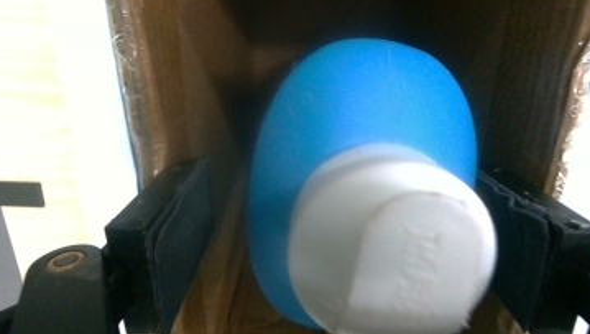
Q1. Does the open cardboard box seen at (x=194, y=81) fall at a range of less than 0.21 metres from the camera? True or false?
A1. True

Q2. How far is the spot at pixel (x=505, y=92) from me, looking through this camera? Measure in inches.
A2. 3.8 inches, roughly.

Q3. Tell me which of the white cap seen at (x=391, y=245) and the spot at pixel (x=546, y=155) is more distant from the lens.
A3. My answer is the spot at pixel (x=546, y=155).

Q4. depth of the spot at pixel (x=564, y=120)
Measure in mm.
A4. It's 77 millimetres away.

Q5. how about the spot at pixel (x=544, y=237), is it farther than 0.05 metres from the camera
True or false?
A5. True

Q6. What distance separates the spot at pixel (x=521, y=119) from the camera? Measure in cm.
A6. Estimated at 8.9 centimetres.

